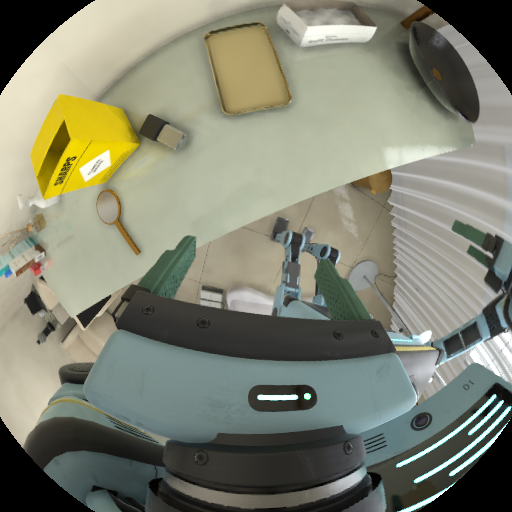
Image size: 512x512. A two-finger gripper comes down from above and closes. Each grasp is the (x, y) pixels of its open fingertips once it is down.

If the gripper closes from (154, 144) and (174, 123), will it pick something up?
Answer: Yes

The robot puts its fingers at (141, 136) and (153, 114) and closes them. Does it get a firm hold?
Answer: No

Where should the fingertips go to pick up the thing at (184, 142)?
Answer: [[158, 148], [175, 120]]

